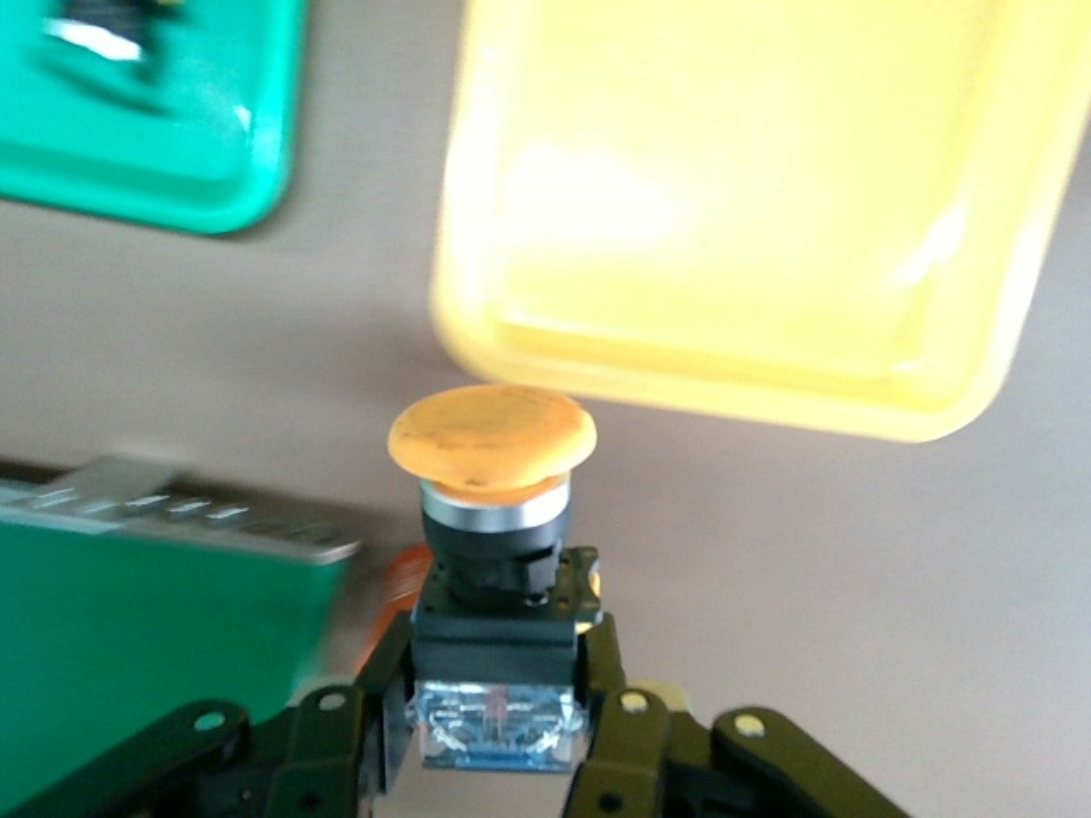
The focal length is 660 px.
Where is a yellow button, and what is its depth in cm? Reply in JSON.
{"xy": [495, 442], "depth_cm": 12.7}
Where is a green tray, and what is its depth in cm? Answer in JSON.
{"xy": [179, 145], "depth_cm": 27.0}
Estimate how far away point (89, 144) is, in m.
0.267
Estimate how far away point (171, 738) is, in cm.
10.5
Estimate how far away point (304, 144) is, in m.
0.278
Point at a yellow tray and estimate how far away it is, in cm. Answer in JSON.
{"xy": [774, 212], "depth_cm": 30.6}
